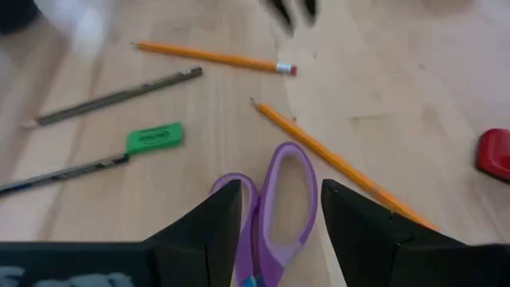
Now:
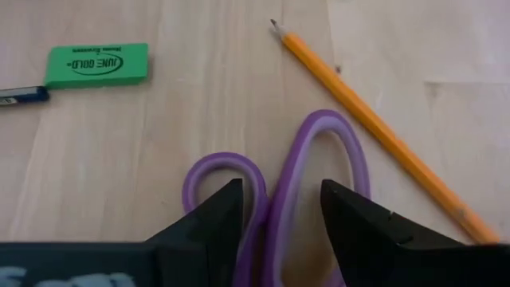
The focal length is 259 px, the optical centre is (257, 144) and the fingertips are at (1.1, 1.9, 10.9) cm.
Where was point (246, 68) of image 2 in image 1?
[238, 126]
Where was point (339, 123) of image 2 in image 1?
[295, 149]
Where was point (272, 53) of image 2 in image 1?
[253, 115]
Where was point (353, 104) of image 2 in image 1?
[303, 137]
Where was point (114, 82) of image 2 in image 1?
[164, 146]
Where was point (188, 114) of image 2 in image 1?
[207, 157]
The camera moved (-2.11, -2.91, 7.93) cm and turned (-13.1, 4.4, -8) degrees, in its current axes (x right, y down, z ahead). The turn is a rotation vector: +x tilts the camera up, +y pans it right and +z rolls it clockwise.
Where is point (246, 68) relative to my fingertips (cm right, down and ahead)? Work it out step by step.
Match in image 1: (238, 126)
Lens distortion: small
With the camera's turn undone = (238, 126) rotated by (13.1, -4.4, 8) degrees = (224, 60)
Parallax in x = 224 - 246 = -22 px
Pixels from centre = 224 - 257 = -33 px
Depth = (focal length · move right - pixels from centre · move ahead) / parallax = (259 · (-2.11) - (-33) · 7.93) / (-22) = (-546.49 - (-261.69)) / (-22) = -284.8 / (-22) = 12.9 cm
Right of the camera = (x - centre x) · depth / focal length = (246 - 257) · 12.9 / 259 = -0.5 cm
Down from the camera = (y - centre y) · depth / focal length = (68 - 144) · 12.9 / 259 = -3.8 cm
From the fingertips = (right, down, depth) - fingertips = (-0.5, -3.8, 12.9) - (1.1, 1.9, 10.9) = (-1.6, -5.7, 2.0) cm
Would closing now pinch that exact spot? no
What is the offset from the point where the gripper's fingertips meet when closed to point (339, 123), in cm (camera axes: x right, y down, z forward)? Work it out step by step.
Match in image 1: (295, 149)
Lens distortion: small
With the camera's turn undone = (295, 149) rotated by (13.1, -4.4, 8) degrees = (279, 93)
Parallax in x = 279 - 339 = -60 px
Pixels from centre = 279 - 257 = 22 px
Depth = (focal length · move right - pixels from centre · move ahead) / parallax = (259 · (-2.11) - 22 · 7.93) / (-60) = (-546.49 - 174.46) / (-60) = -720.95 / (-60) = 12.0 cm
Right of the camera = (x - centre x) · depth / focal length = (339 - 257) · 12.0 / 259 = 3.8 cm
Down from the camera = (y - centre y) · depth / focal length = (123 - 144) · 12.0 / 259 = -1.0 cm
From the fingertips = (right, down, depth) - fingertips = (3.8, -1.0, 12.0) - (1.1, 1.9, 10.9) = (2.7, -2.9, 1.1) cm
Would closing now pinch that exact spot? no
